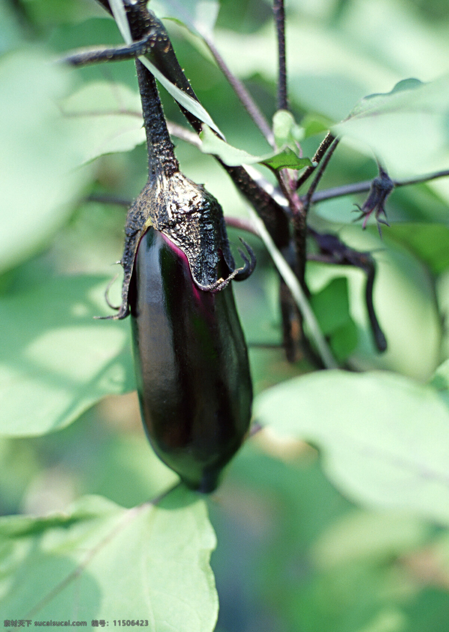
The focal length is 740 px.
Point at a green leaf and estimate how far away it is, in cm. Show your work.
Pixel: (248, 158)
Opposite edges: (201, 144), (308, 165)
Span in pixels = sqrt((308 - 201)^2 + (165 - 144)^2) = 109 px
True span ≈ 4.4 cm
Distance from the camera = focal length * true span / span in pixels = 740 * 4.4 / 109 = 29.9 cm
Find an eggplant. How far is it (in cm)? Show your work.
Pixel: (188, 364)
Opposite edges: (152, 227), (212, 489)
Span in pixels = sqrt((212 - 152)^2 + (489 - 227)^2) = 269 px
True span ≈ 12.6 cm
Distance from the camera = focal length * true span / span in pixels = 740 * 12.6 / 269 = 34.7 cm
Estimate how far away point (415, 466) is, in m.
0.278
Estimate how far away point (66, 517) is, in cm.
40.6
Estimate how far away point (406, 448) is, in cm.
28.4
